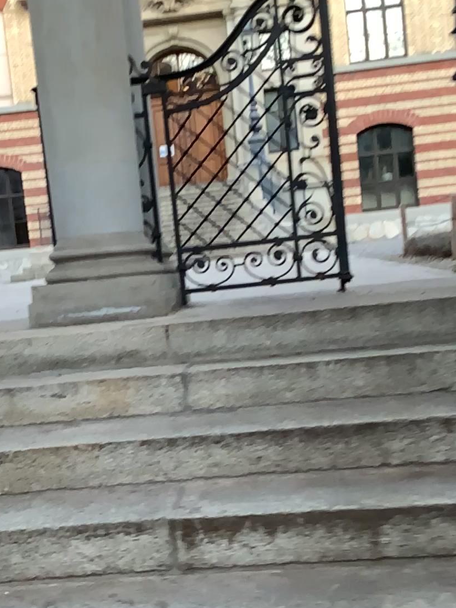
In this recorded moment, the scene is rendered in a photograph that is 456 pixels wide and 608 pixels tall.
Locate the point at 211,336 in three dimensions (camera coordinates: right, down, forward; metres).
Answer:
(-0.06, 0.11, 3.14)

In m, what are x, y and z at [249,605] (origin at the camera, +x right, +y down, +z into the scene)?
(0.04, 0.64, 1.86)

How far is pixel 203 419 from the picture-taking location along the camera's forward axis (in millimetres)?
2607

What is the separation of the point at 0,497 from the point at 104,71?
1939 mm

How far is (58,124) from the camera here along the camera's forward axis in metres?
3.56

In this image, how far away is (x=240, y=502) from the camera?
221 centimetres

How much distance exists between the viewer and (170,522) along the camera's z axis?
2.18 metres

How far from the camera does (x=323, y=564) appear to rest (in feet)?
6.76

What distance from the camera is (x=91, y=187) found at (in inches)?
143

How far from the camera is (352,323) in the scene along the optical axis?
3.05 metres

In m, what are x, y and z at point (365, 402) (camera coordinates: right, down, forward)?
(0.40, 0.29, 2.61)

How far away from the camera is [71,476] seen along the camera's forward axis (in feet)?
7.92

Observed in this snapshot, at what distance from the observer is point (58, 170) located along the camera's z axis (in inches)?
141
